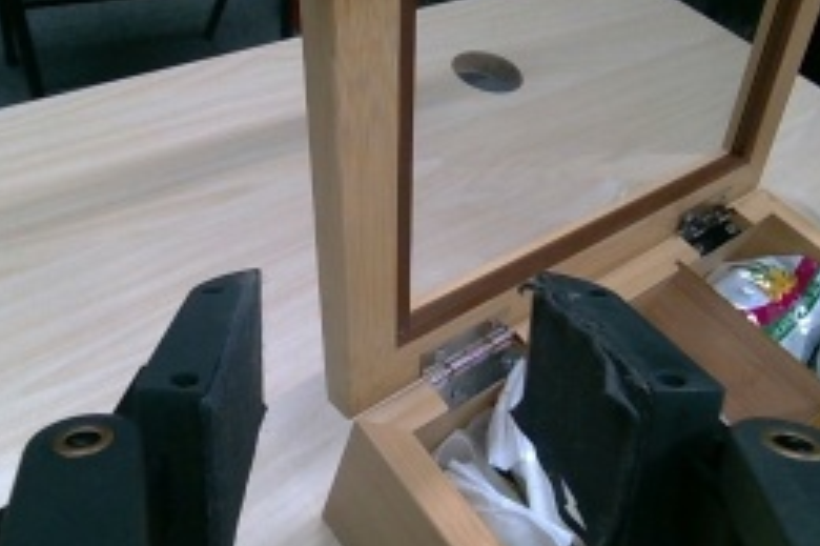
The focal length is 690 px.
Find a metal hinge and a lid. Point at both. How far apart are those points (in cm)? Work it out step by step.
Metal hinge: at (471, 361), depth ≈ 21.8 cm
Lid: at (544, 112), depth ≈ 20.5 cm
Offset in the image plane ≈ 7.8 cm
Depth offset = 21.8 − 20.5 = 1.3 cm
Straight-line distance = √(offset in the image plane² + depth offset²) = √(7.8² + 1.3²) = 7.9 cm
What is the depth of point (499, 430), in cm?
20.5
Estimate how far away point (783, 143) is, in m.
0.46
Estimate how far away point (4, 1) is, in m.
0.98
